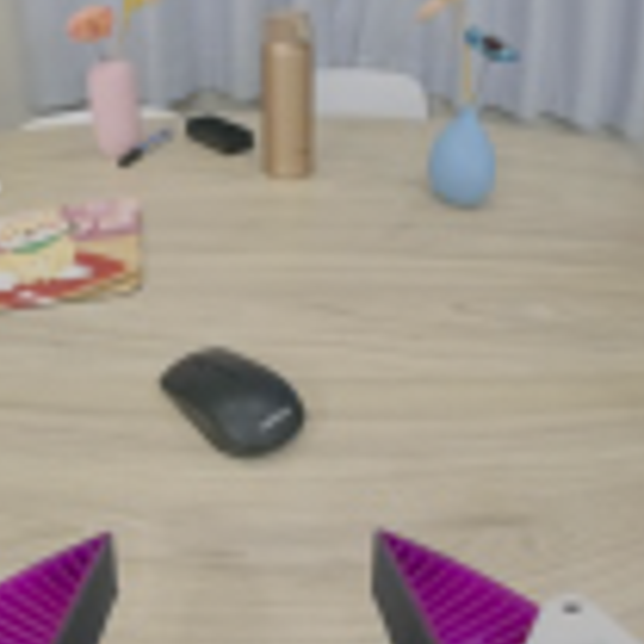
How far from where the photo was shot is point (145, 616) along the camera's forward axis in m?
0.241

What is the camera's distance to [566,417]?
0.382 metres

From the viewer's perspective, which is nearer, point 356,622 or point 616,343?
point 356,622

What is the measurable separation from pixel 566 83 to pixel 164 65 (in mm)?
1081

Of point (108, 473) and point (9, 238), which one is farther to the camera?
point (9, 238)

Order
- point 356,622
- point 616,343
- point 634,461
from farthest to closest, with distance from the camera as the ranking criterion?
point 616,343 > point 634,461 > point 356,622

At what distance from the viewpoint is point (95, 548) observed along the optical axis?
0.424 feet

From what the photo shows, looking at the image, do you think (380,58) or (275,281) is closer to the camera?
(275,281)

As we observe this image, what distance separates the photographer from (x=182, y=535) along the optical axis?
28.4 centimetres

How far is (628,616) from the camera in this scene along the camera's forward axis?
0.822ft

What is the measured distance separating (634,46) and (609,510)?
1.484 meters

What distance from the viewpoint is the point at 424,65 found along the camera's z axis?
1.284 m

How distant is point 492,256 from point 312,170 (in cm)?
27.0

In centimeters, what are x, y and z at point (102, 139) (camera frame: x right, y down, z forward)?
(-31.1, -26.9, 70.9)

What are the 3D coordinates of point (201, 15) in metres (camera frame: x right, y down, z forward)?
(-0.268, -0.749, 1.143)

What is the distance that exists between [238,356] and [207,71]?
1.101 meters

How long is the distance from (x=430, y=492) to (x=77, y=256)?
40.0cm

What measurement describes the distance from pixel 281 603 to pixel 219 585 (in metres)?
0.035

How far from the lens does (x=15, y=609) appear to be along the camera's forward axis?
0.094 m

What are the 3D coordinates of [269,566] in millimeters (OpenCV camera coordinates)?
(-26, 133, 275)

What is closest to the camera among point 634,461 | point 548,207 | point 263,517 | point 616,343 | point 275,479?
point 263,517

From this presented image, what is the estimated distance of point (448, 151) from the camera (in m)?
0.608

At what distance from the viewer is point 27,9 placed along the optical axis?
0.993 m
